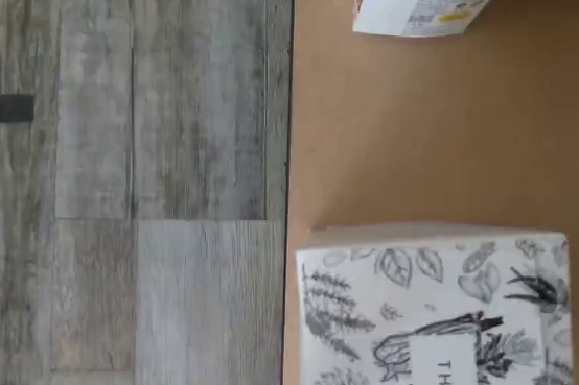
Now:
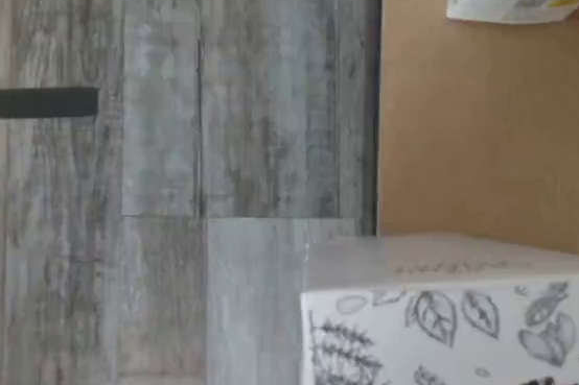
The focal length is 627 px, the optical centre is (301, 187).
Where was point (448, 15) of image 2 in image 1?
[354, 28]
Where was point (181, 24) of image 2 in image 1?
[115, 33]
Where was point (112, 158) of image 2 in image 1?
[47, 161]
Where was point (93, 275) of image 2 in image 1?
[27, 276]
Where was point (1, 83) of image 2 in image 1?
out of view
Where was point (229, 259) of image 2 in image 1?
[159, 259]
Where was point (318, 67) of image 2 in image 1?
[246, 74]
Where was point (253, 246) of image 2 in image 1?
[182, 247]
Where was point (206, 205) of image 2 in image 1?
[137, 207]
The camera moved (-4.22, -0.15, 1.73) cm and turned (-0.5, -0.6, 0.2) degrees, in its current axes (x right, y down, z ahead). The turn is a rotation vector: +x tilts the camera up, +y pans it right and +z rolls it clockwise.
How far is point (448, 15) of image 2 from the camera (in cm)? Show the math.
Match in image 1: (354, 28)
Lens distortion: small
With the camera's turn undone = (354, 28) rotated by (0.5, 0.6, -0.2) degrees = (360, 22)
Parallax in x = 360 - 448 = -88 px
Pixels from centre = 360 - 301 = 59 px
Depth = (focal length × move right - pixels from centre × move ahead) / parallax = (627 × (-4.22) - 59 × 1.73) / (-88) = (-2645.94 - 102.07) / (-88) = -2748.01 / (-88) = 31.2 cm
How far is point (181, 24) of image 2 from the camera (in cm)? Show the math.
Match in image 1: (115, 33)
Lens distortion: small
With the camera's turn undone = (115, 33) rotated by (0.5, 0.6, -0.2) degrees = (121, 28)
Parallax in x = 121 - 181 = -60 px
Pixels from centre = 121 - 301 = -180 px
Depth = (focal length × move right - pixels from centre × move ahead) / parallax = (627 × (-4.22) - (-180) × 1.73) / (-60) = (-2645.94 - (-311.4)) / (-60) = -2334.54 / (-60) = 38.9 cm
